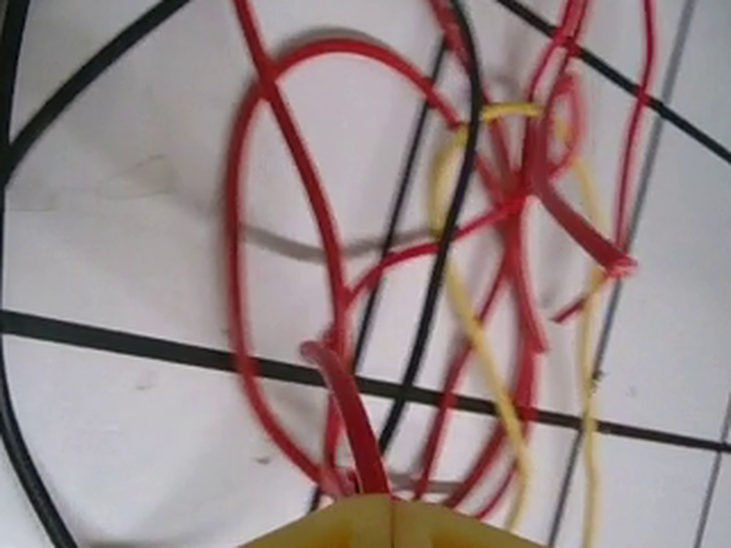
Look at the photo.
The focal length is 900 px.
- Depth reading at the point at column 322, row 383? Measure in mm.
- Looks like 202 mm.
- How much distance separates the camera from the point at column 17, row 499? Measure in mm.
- Close to 159 mm.
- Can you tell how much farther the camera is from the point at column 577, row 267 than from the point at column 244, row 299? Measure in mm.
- I'd say 77 mm.
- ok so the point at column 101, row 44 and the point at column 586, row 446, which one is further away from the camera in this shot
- The point at column 586, row 446 is the more distant one.
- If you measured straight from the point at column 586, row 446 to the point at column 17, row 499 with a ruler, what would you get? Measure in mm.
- Best guess: 175 mm.
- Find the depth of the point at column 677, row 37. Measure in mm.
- It's roughly 277 mm from the lens.
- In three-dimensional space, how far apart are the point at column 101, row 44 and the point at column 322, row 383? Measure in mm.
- My estimate is 88 mm.
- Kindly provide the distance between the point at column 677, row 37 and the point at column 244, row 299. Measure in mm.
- I'd say 173 mm.
